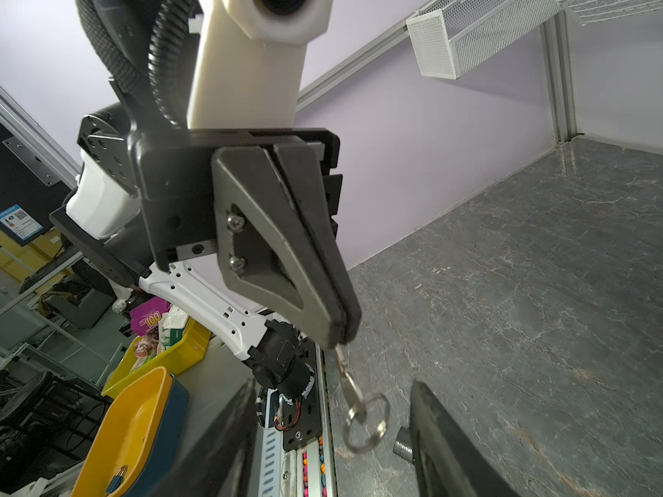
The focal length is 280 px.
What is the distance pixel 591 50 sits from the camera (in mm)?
545

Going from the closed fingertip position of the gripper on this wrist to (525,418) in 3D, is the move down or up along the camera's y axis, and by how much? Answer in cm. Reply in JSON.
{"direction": "down", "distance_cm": 14.1}

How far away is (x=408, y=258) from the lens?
0.645 m

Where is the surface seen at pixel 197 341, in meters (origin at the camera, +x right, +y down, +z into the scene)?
(-0.371, 0.239, 0.780)

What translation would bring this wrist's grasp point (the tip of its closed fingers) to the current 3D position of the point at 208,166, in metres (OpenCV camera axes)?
(-0.050, -0.079, 0.019)

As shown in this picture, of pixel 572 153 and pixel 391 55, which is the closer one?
pixel 391 55

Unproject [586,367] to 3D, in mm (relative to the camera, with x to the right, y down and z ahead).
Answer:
(307, 134, 339)

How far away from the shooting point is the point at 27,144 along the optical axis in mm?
558

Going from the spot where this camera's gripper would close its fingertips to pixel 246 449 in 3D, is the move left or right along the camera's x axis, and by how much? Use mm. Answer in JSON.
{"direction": "left", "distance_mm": 26}

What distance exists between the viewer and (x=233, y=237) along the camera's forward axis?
12.0 cm

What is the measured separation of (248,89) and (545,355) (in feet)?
1.479

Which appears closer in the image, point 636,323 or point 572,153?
point 636,323

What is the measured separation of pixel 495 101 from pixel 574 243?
1.186 ft

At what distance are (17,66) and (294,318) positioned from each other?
2.588 ft

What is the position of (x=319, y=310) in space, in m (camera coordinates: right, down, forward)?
(-0.004, 0.018, 0.090)

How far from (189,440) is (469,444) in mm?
709

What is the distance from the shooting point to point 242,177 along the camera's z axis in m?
0.105

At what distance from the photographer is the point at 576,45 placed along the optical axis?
1.868ft

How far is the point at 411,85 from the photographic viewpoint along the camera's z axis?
60.3 centimetres

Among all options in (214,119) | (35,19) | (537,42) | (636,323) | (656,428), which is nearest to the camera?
(214,119)

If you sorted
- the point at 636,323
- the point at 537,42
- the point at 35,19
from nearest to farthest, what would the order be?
the point at 636,323
the point at 35,19
the point at 537,42

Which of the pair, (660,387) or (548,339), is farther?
(548,339)

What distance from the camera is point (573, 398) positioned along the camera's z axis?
32.6 centimetres

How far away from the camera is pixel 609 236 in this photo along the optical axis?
17.11 inches

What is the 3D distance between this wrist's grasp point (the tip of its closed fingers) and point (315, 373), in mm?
486

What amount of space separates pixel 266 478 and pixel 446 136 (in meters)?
0.735

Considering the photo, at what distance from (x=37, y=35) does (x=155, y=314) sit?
630 mm
